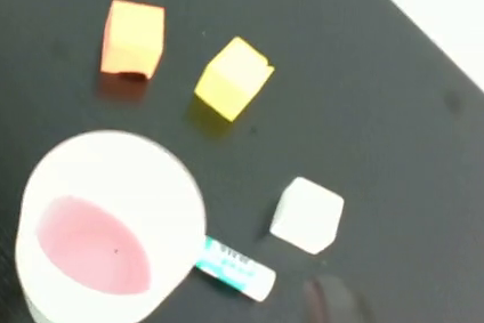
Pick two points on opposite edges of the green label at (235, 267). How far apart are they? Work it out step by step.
Real size ≈ 2.2 cm
Endpoints: (227, 285), (243, 254)
Apparent size = √((243 − 227)² + (285 − 254)²) = 35 px
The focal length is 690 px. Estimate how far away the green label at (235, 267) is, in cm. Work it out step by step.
Distance from the camera = focal length × real size ÷ apparent size = 690 × 2.2 ÷ 35 = 43.4 cm
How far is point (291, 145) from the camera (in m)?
0.494
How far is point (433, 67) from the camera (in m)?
0.564
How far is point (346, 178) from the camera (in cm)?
49.2
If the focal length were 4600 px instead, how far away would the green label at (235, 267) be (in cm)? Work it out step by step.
Distance from the camera = focal length × real size ÷ apparent size = 4600 × 2.2 ÷ 35 = 289.1 cm
